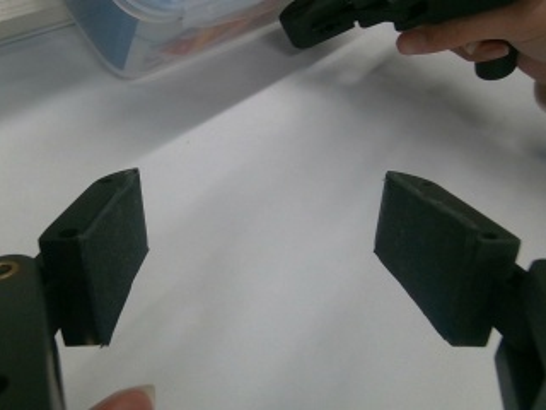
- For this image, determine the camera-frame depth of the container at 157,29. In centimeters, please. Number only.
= 18.1
